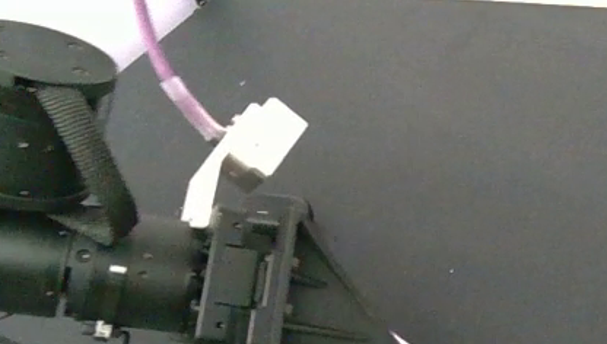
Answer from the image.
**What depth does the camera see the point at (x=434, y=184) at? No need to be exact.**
Relative to the camera, the point at (x=434, y=184) sits at a depth of 48 centimetres.

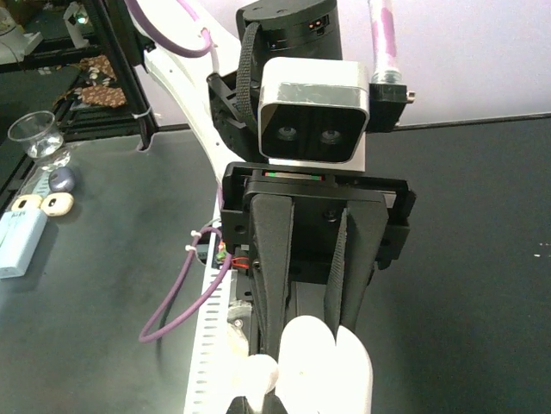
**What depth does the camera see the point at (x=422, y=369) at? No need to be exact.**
Relative to the camera, the point at (x=422, y=369) sits at a depth of 42 centimetres.

